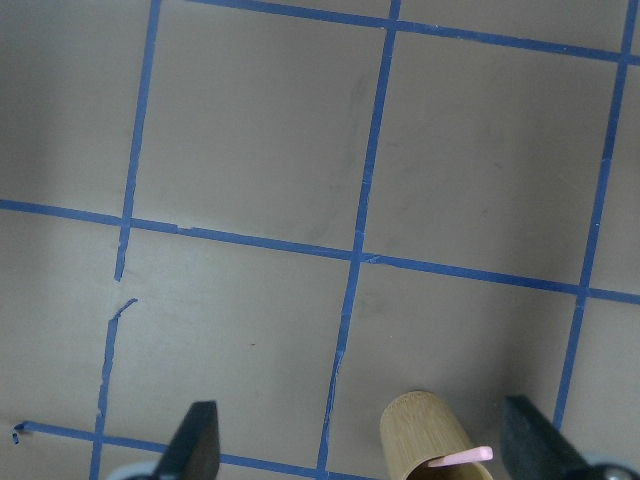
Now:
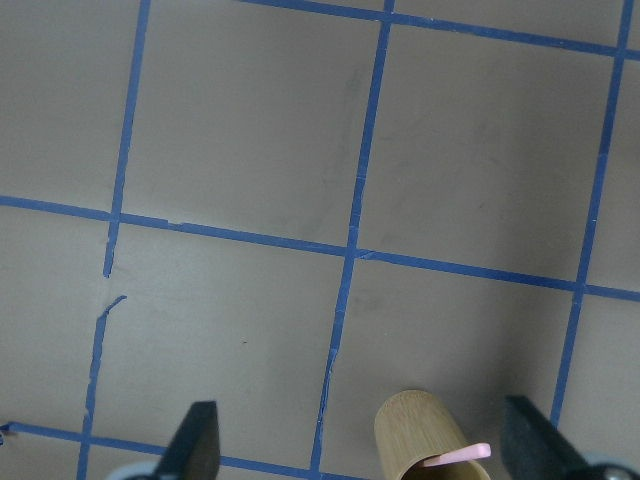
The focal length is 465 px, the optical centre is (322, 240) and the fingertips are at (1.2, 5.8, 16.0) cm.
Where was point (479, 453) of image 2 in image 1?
[482, 456]
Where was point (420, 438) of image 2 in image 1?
[424, 439]
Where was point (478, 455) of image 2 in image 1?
[481, 458]
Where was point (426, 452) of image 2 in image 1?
[430, 453]
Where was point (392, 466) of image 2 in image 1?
[397, 466]
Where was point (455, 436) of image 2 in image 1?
[459, 437]
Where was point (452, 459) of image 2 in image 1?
[456, 460]
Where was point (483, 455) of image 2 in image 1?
[486, 458]
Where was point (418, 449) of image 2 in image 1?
[423, 450]
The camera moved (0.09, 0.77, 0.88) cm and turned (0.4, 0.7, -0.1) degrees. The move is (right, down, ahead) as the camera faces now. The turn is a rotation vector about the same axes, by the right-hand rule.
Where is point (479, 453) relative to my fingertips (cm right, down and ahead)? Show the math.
Match in image 1: (482, 456)
Lens distortion: small
With the camera's turn undone = (482, 456) rotated by (-0.4, -0.7, 0.1) degrees = (476, 459)
Parallax in y = 459 − 453 = 6 px, too small to triangulate
Depth by eye ≈ 27.7 cm
Right of the camera = (x − centre x) × depth ÷ focal length = (479 − 322) × 27.7 ÷ 465 = 9.4 cm
Down from the camera = (y − centre y) × depth ÷ focal length = (453 − 240) × 27.7 ÷ 465 = 12.7 cm
Offset = (right, down, depth) − fingertips = (9.4, 12.7, 27.7) − (1.2, 5.8, 16.0) = (8.2, 6.9, 11.7) cm
Is that point where the fingertips would close? no
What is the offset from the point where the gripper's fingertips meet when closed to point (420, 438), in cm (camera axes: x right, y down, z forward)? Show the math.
Match in image 1: (424, 439)
Lens distortion: small
With the camera's turn undone = (424, 439) rotated by (-0.4, -0.7, 0.1) degrees = (418, 443)
Parallax in y = 443 − 438 = 5 px, too small to triangulate
Depth by eye ≈ 37.7 cm
Right of the camera = (x − centre x) × depth ÷ focal length = (420 − 322) × 37.7 ÷ 465 = 7.9 cm
Down from the camera = (y − centre y) × depth ÷ focal length = (438 − 240) × 37.7 ÷ 465 = 16.1 cm
Offset = (right, down, depth) − fingertips = (7.9, 16.1, 37.7) − (1.2, 5.8, 16.0) = (6.7, 10.3, 21.7) cm
Is that point where the fingertips would close? no
